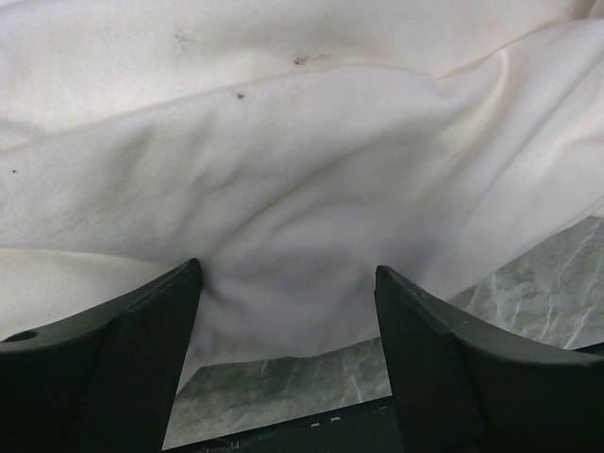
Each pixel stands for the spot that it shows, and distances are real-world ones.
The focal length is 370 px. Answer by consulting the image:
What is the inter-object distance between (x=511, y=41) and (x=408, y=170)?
0.070 m

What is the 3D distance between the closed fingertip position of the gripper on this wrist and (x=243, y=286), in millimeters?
20

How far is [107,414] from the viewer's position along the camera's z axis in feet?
0.263

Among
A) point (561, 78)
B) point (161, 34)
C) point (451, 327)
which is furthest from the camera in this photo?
point (561, 78)

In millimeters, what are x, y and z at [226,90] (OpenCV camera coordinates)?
(-27, -50, 131)

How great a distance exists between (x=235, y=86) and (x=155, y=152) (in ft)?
0.122

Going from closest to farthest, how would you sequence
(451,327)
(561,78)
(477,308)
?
1. (451,327)
2. (561,78)
3. (477,308)

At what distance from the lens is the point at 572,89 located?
15.3 centimetres

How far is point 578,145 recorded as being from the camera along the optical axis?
0.535 feet

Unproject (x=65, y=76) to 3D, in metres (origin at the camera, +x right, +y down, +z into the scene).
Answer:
(-0.080, -0.052, 0.124)

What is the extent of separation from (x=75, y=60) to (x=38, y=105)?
0.065 feet

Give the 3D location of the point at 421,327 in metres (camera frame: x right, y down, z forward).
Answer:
(0.030, 0.024, 0.092)

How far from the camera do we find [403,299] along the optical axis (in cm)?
10.7

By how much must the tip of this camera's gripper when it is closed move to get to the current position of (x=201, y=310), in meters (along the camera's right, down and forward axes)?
(-0.036, 0.016, 0.005)

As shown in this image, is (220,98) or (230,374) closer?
(220,98)

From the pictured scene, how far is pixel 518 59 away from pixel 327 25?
0.271 feet

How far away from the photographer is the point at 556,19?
15.4cm

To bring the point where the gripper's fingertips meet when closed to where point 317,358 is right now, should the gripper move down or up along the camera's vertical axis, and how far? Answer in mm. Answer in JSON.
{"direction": "down", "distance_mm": 46}

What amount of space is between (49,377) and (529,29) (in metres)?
0.198

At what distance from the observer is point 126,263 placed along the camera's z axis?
14.4 cm

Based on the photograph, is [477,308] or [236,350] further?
[477,308]

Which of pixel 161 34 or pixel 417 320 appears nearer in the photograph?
pixel 417 320

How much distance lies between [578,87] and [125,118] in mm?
183

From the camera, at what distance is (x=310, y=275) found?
15.8 centimetres

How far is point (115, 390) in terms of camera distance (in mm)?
84

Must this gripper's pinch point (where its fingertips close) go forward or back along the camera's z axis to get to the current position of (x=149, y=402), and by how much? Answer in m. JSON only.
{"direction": "back", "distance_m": 0.047}

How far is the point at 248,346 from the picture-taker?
0.164 metres
